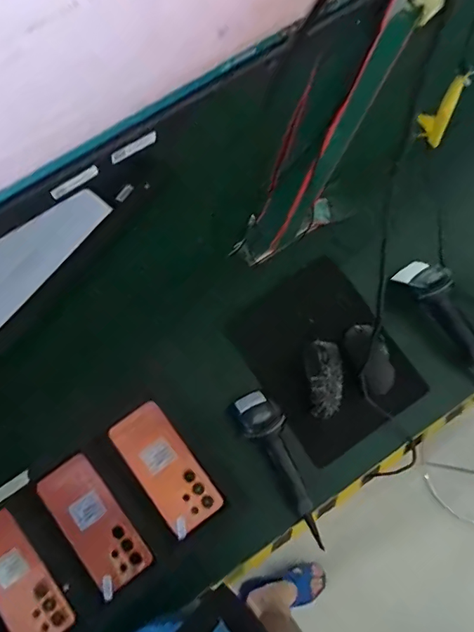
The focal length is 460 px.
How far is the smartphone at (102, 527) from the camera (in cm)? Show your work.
Edges: (56, 468), (131, 581)
Physical size parallel to the image plane ≈ 17.6 cm
Size in the image = √((131 - 56)² + (581 - 468)²) = 136 px
Depth = focal length · physical size / size in the image = 460 · 17.6 / 136 = 59.5 cm
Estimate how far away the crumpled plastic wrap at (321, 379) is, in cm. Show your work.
Edges: (318, 339), (328, 419)
Physical size parallel to the image plane ≈ 11.7 cm
Size in the image = √((328 - 318)² + (419 - 339)²) = 81 px
Depth = focal length · physical size / size in the image = 460 · 11.7 / 81 = 66.4 cm
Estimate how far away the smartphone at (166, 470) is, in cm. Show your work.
Edges: (127, 415), (203, 523)
Physical size parallel to the image plane ≈ 17.6 cm
Size in the image = √((203 - 127)² + (523 - 415)²) = 132 px
Depth = focal length · physical size / size in the image = 460 · 17.6 / 132 = 61.3 cm
